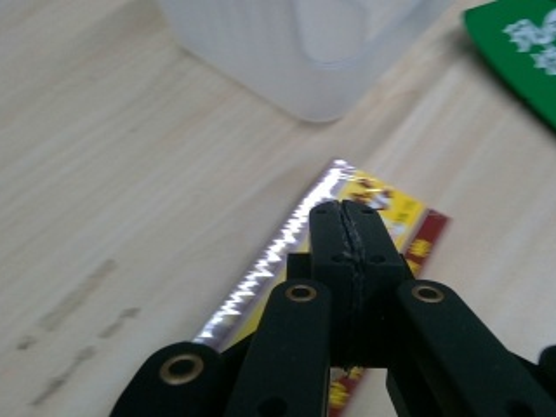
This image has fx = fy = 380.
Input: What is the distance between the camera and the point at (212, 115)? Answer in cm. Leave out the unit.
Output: 22.4
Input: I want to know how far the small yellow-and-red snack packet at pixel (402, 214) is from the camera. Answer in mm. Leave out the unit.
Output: 181
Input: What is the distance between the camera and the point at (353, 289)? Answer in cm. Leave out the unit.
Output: 7.9
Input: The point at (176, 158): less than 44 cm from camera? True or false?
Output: true
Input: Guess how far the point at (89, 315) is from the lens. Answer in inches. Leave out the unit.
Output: 6.9
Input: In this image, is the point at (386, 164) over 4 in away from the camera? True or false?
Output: true
